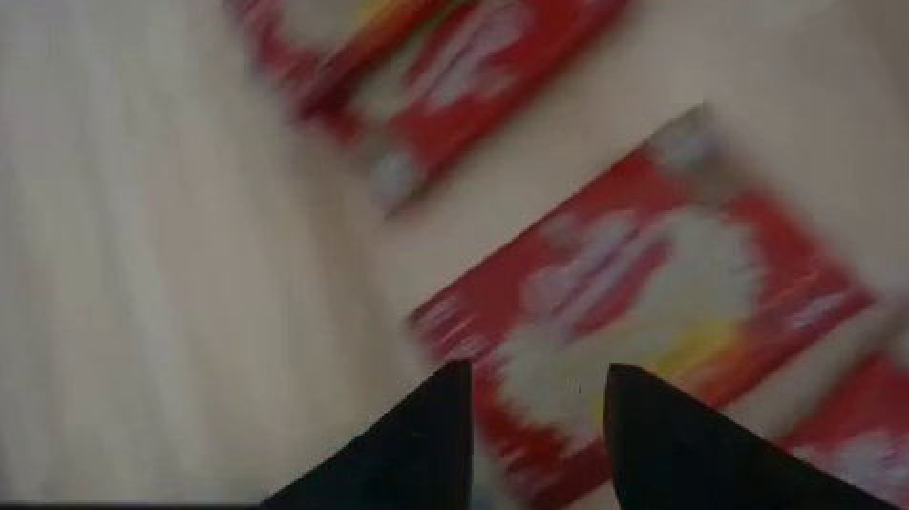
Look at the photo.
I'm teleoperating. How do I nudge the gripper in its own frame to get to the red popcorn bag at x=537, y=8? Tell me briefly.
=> It's 1 cm right, 8 cm up and 20 cm forward.
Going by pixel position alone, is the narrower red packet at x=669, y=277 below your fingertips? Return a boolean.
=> False.
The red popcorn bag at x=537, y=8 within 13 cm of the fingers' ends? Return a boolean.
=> False
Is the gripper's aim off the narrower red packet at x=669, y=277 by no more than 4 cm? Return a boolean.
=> False
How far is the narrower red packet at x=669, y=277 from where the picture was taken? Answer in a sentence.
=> The camera is 25 cm from the narrower red packet at x=669, y=277.
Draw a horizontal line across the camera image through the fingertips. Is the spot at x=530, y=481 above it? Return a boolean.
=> False.
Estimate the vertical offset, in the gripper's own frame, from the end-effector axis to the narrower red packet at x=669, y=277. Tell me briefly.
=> The gripper should go 3 cm down.
